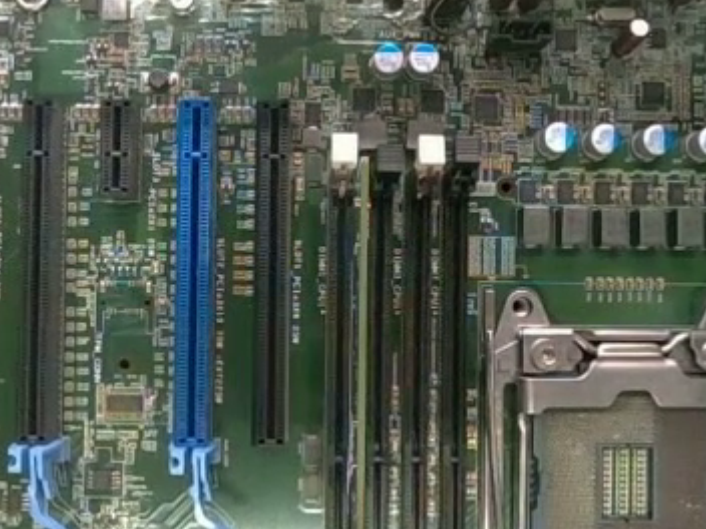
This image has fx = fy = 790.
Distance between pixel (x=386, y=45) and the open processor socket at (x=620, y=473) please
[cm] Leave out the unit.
13.2
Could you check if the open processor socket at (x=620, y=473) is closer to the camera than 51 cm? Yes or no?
Yes.
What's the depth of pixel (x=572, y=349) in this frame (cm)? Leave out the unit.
21.4
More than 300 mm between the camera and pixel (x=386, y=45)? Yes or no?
No.
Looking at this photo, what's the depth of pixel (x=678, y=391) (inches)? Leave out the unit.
8.4
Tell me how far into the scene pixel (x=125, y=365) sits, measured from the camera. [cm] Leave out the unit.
21.1
